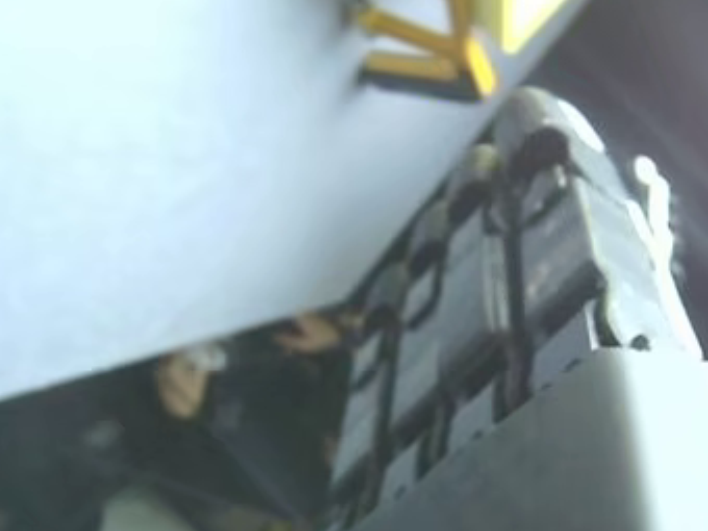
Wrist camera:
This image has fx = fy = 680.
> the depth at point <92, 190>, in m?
0.354
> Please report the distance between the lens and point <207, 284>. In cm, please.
52.2
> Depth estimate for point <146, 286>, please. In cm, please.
46.0
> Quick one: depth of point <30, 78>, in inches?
11.1
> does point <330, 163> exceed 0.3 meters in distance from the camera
Yes.
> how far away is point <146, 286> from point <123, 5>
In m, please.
0.208
